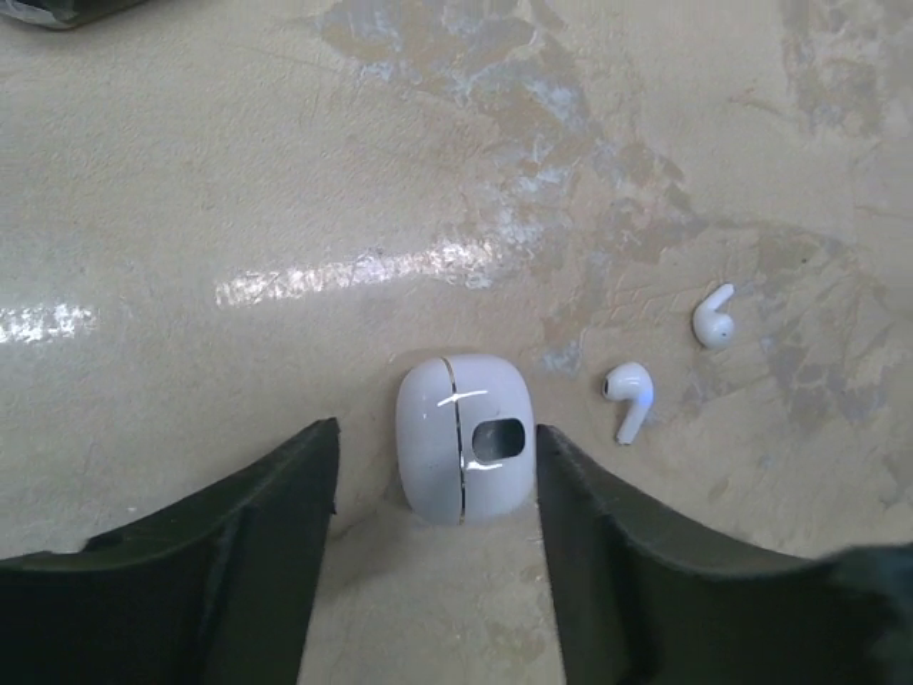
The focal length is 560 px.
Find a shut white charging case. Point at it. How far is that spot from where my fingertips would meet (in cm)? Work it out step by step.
Where the fingertips would meet: pixel (434, 439), depth ~ 14.8 cm
Shut white charging case: pixel (465, 434), depth ~ 16.8 cm
Ahead = object depth - fingertip depth = 16.8 - 14.8 = 2.0 cm
Right of the fingertips ~ 0.8 cm
Down from the fingertips ~ 0.2 cm
Total distance = sqrt(ahead**2 + right**2 + down**2) = sqrt(2.0**2 + 0.8**2 + 0.2**2) = 2.2 cm
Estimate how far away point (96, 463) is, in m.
0.15
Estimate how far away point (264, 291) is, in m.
0.17
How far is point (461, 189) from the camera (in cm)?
19.8
